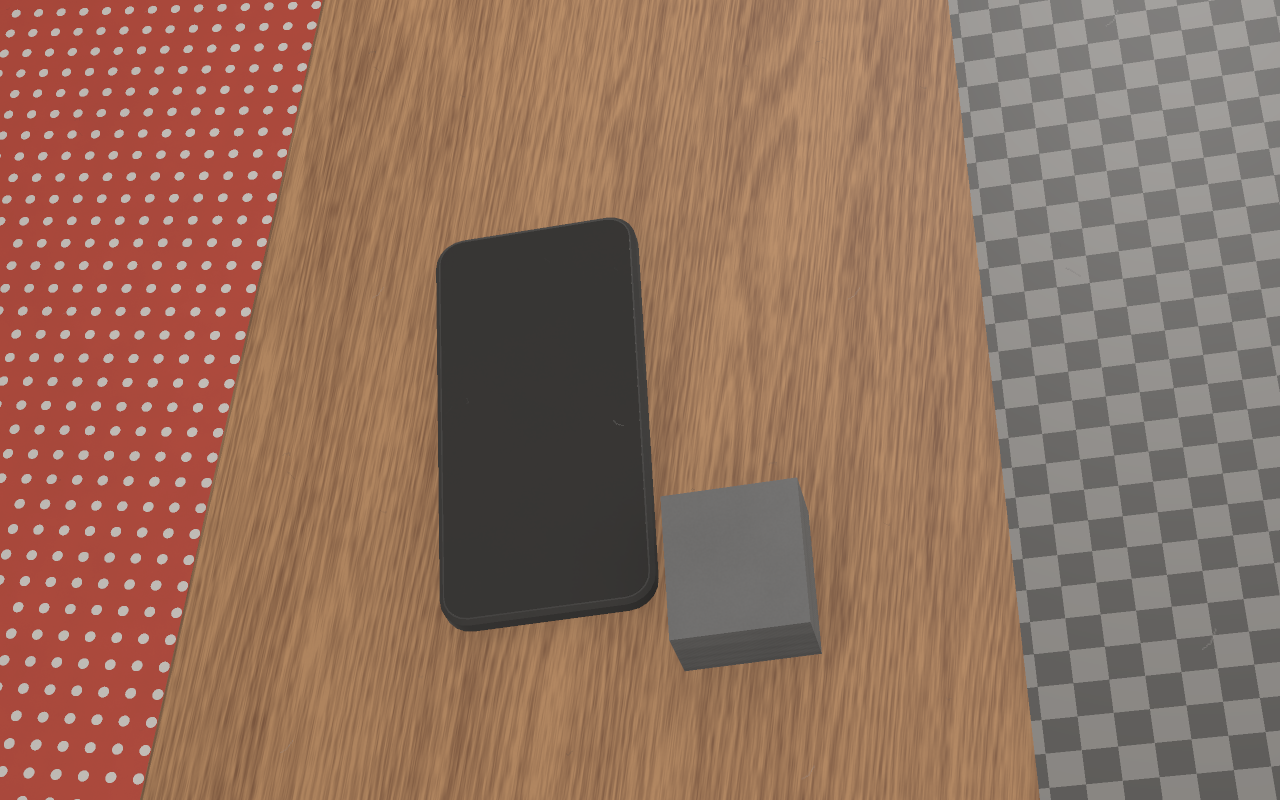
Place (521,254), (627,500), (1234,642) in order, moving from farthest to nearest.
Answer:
(521,254) > (627,500) > (1234,642)

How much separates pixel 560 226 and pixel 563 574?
133mm

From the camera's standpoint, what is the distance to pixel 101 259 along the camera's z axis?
1.665 meters

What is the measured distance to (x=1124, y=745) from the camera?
2.324 ft

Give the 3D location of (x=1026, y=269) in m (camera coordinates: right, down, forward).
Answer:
(0.128, -0.043, 0.792)

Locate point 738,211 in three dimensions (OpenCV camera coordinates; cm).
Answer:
(3.4, -6.5, 83.0)

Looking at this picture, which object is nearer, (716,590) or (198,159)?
(716,590)

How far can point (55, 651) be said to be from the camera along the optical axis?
4.994ft

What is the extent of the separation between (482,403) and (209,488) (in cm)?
78.8

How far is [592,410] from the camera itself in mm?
794

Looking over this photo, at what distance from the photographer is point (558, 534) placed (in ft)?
2.541

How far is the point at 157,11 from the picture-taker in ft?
5.791

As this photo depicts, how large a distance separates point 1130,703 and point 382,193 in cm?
32.7

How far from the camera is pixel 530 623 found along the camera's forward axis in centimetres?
76.8

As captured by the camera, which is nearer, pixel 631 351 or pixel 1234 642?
pixel 1234 642

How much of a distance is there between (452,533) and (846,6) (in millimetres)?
243

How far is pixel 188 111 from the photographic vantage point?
1713mm
